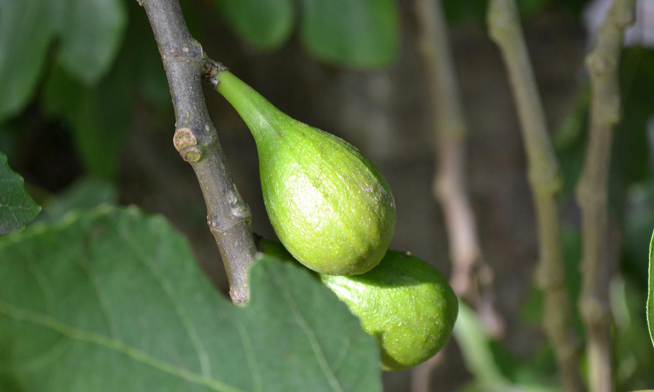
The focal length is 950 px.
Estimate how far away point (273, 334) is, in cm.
22.5
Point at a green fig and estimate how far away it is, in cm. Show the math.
Location: (316, 188)
Opposite edges: (223, 70), (374, 264)
Span in the image = sqrt((374 - 223)^2 + (264 - 70)^2) = 246 px
True span: about 6.7 cm
Distance = focal length * true span / span in the image = 950 * 6.7 / 246 = 25.9 cm
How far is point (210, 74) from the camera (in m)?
0.260
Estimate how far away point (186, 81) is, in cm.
24.6
